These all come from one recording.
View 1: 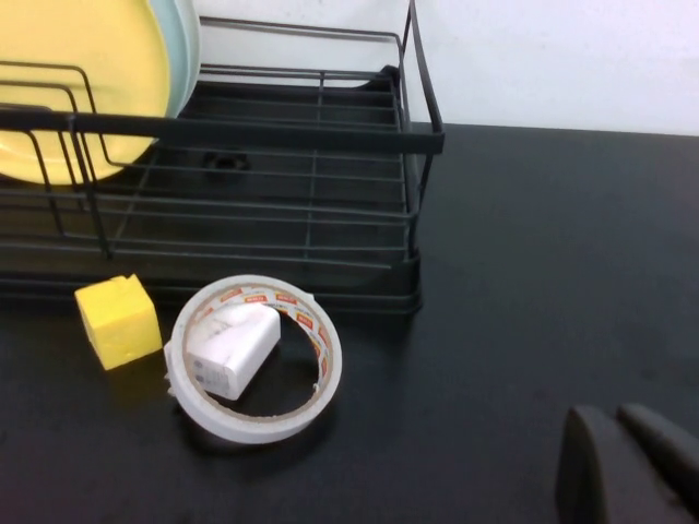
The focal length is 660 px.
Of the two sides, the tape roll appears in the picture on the left.
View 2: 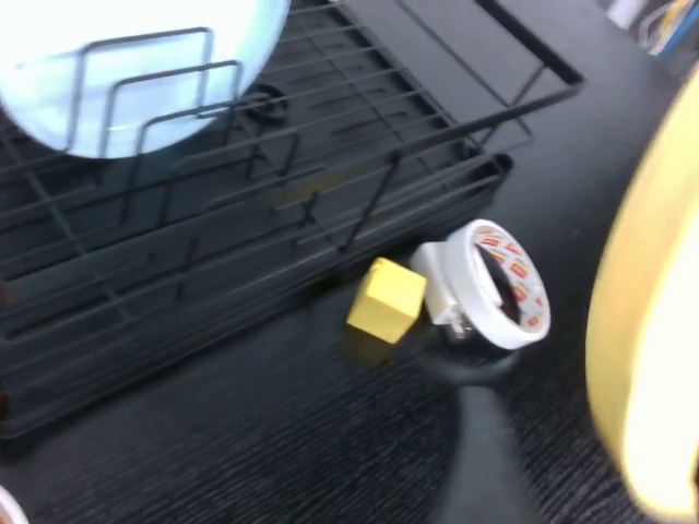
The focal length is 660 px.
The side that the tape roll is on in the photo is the right.
